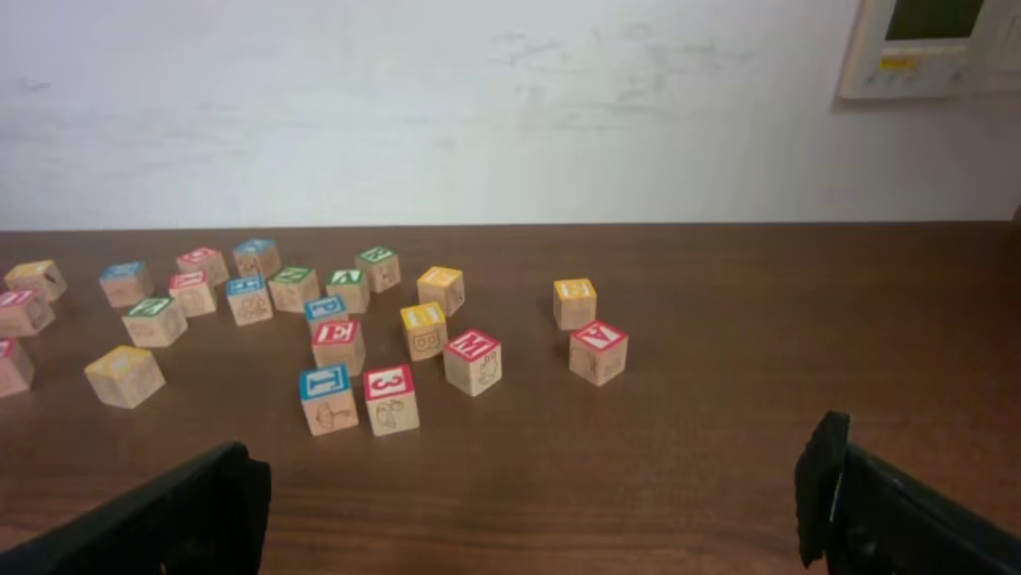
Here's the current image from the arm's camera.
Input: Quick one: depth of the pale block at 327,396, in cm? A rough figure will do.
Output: ~32 centimeters
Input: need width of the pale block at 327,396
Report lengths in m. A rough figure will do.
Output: ~0.03 meters
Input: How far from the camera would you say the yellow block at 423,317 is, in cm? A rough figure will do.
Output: ~40 centimeters
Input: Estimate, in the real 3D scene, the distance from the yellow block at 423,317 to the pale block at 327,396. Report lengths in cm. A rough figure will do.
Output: ~10 centimeters
